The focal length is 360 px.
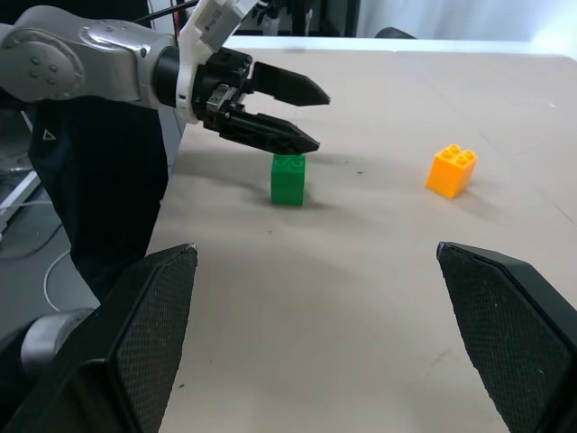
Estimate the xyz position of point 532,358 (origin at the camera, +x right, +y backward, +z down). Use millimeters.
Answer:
(46, -65, 26)

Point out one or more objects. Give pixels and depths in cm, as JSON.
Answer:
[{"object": "yellow-orange cube", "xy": [452, 172], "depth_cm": 33.5}, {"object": "green cube", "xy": [287, 179], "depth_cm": 31.7}]

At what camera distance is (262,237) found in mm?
297

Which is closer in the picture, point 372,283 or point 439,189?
point 372,283

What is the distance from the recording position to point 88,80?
279 millimetres

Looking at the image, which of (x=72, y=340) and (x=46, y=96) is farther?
(x=46, y=96)

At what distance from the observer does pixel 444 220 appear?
0.319m

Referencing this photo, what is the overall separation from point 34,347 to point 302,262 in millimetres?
311

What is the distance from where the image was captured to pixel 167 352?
0.253 ft

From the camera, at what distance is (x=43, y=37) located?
252mm

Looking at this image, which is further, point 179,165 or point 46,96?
point 179,165

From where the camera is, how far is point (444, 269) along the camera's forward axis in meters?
0.100

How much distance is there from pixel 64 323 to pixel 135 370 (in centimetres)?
39.9

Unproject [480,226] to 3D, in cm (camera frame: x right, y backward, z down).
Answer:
(17.4, -31.5, 1.0)

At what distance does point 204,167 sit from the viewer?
37.7cm

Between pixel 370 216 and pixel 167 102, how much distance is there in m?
0.204

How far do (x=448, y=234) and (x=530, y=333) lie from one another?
0.851ft

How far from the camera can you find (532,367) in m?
0.065
